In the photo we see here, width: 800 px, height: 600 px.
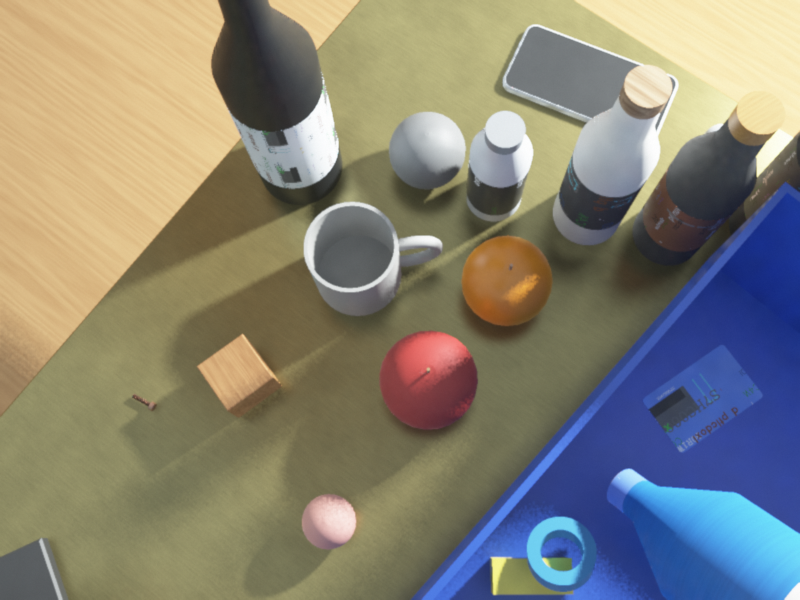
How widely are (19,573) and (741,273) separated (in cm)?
64.0

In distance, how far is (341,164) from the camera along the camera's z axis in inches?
31.48

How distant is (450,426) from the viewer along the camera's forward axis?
744mm

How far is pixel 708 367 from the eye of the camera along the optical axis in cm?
74.6

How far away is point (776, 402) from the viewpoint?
2.419ft

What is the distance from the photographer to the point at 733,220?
76.9 cm

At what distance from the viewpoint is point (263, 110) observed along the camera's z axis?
2.041 ft

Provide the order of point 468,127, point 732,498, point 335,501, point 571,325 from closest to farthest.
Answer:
point 732,498, point 335,501, point 571,325, point 468,127

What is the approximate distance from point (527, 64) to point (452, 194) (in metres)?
0.143

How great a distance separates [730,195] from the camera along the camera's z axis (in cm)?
62.8

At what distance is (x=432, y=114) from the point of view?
0.755 m

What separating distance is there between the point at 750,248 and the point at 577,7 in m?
0.296

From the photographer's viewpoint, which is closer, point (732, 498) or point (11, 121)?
point (732, 498)

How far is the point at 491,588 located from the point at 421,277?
0.265m

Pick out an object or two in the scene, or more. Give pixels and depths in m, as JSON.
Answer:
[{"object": "ball", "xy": [427, 150], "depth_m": 0.740}, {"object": "mug", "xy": [360, 257], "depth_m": 0.781}]

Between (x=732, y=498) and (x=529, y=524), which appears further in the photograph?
(x=529, y=524)

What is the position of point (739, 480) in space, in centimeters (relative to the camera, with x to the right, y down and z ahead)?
(27.6, 14.7, 72.2)

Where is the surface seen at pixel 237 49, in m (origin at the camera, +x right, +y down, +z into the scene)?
(-0.107, -0.165, 0.584)
